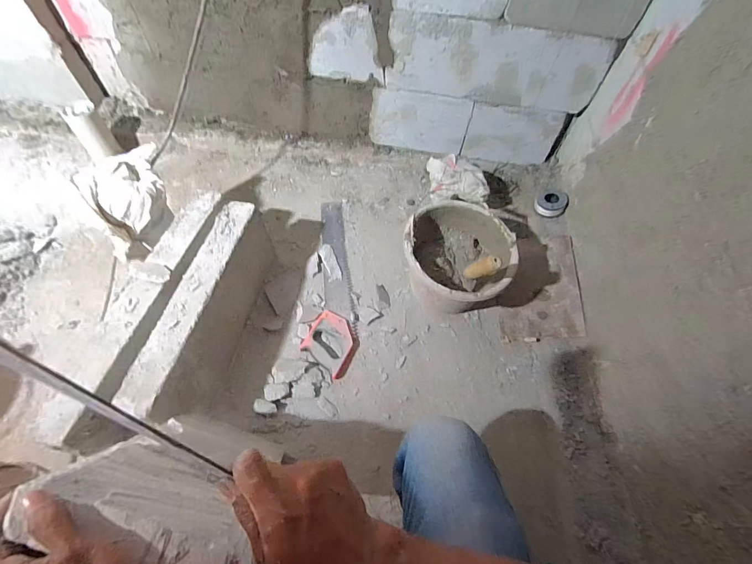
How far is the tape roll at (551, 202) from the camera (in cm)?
111.7
